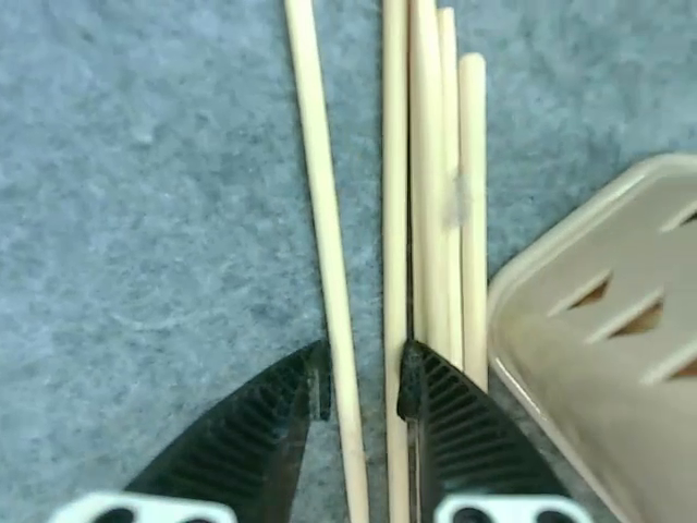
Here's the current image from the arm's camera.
<question>does the loose chopsticks at pixel (328, 218) exceed 0.3 m in distance from the camera
(A) No
(B) Yes</question>
<answer>A</answer>
<question>Length of the straight line joining the loose chopsticks at pixel (328, 218) and point (454, 243)?
(A) 0.048 m
(B) 0.031 m</question>
<answer>B</answer>
<question>Distance of point (65, 326) from the lens?
(A) 0.122 m
(B) 0.240 m
(C) 0.472 m
(D) 0.927 m</question>
<answer>A</answer>
<question>What is the depth value of point (280, 372)?
(A) 0.257 m
(B) 0.396 m
(C) 0.109 m
(D) 0.167 m</question>
<answer>C</answer>
<question>What's the camera depth reading for point (576, 203)?
(A) 0.122 m
(B) 0.082 m</question>
<answer>A</answer>
<question>how far is it point (280, 372) to point (576, 203)
(A) 0.041 m
(B) 0.164 m
(C) 0.021 m
(D) 0.082 m</question>
<answer>D</answer>
<question>Does point (454, 243) lie beyond 0.069 m of the camera?
(A) Yes
(B) No</question>
<answer>A</answer>
